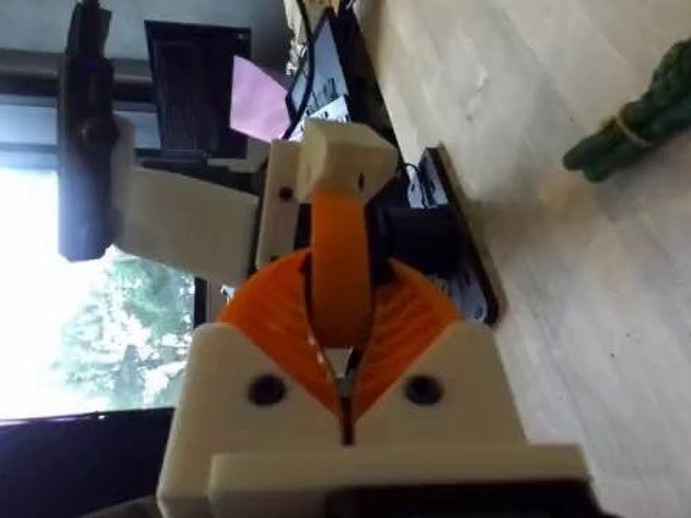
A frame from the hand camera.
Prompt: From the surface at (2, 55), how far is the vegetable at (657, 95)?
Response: Approximately 3.46 m.

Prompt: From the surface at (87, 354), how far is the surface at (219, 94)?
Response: Approximately 1.41 m.

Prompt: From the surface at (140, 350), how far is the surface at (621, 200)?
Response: Approximately 2.67 m.

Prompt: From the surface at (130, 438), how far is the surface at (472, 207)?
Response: Approximately 1.31 m.

